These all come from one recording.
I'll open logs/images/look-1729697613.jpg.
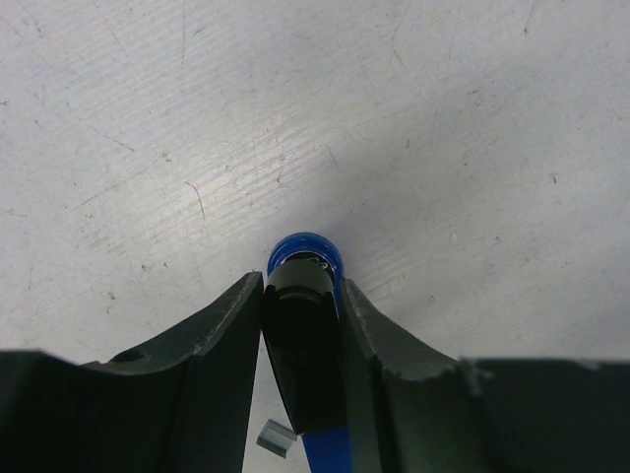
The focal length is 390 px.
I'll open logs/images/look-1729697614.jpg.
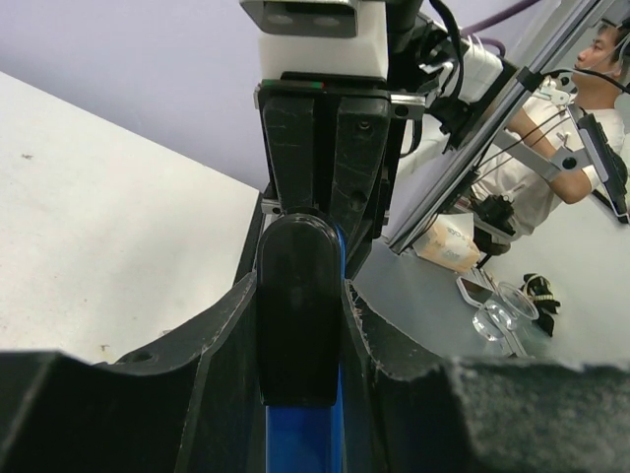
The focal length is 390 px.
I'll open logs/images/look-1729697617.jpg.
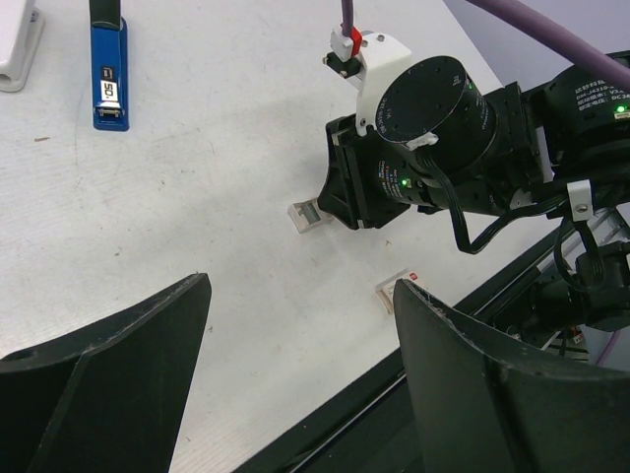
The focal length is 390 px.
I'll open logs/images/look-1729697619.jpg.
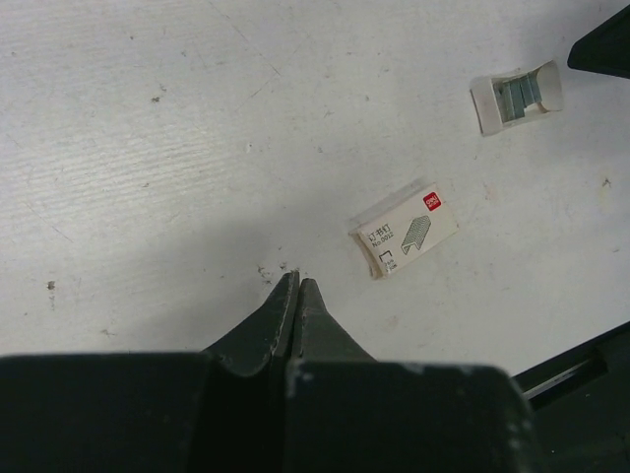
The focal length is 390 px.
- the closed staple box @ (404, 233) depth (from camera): 20.4 cm.
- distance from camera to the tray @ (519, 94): 23.8 cm.
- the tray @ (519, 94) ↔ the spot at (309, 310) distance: 21.5 cm.
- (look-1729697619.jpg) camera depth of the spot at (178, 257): 18.8 cm.
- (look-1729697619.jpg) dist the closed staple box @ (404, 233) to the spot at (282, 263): 6.6 cm.
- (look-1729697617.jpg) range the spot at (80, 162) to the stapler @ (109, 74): 8.8 cm.
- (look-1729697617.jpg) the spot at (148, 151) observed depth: 39.3 cm.
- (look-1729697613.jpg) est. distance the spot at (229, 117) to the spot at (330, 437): 14.6 cm.
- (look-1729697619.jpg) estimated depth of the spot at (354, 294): 21.8 cm.
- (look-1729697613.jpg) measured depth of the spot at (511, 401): 3.1 cm.
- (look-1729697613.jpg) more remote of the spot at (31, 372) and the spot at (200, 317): The spot at (200, 317).
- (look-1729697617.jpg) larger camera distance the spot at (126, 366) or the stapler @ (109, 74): The stapler @ (109, 74).
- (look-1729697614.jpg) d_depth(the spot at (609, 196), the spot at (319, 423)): 40.1 cm.
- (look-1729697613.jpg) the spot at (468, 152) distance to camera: 18.1 cm.
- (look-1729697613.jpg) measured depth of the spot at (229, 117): 18.1 cm.
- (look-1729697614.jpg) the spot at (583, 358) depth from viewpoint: 211.8 cm.
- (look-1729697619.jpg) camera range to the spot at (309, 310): 10.5 cm.
